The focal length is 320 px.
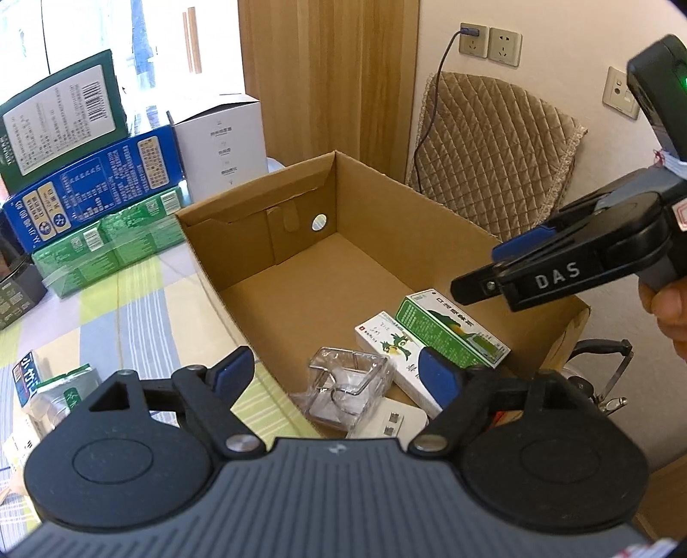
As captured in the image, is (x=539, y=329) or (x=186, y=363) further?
(x=186, y=363)

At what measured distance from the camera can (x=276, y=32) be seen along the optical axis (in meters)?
0.503

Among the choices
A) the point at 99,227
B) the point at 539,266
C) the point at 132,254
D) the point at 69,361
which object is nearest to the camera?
the point at 539,266

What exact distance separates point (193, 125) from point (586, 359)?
0.882 m

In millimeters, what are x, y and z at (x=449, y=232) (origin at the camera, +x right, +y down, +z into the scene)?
(109, -40, 298)

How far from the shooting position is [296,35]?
1.741ft

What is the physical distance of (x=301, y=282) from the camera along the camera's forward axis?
401mm

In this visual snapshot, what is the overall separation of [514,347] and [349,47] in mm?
704

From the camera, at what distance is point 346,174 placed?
0.385 metres

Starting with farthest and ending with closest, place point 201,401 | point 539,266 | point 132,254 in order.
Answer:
point 132,254, point 539,266, point 201,401

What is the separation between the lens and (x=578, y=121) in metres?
0.451

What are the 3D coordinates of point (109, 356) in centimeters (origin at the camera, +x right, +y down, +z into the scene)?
(-28.3, 10.3, 31.5)

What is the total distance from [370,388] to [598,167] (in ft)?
2.146

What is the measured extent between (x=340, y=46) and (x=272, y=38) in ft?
0.564

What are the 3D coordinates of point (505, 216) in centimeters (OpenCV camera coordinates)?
(39.0, -13.4, 66.3)

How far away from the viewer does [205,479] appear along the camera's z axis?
4.7 centimetres

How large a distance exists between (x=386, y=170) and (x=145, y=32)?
5.449 feet

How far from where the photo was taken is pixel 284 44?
0.530 m

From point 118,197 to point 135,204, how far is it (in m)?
0.029

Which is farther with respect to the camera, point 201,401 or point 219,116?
point 219,116

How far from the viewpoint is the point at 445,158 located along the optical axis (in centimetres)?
75.5

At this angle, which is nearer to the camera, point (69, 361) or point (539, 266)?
point (539, 266)

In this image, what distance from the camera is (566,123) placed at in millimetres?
460
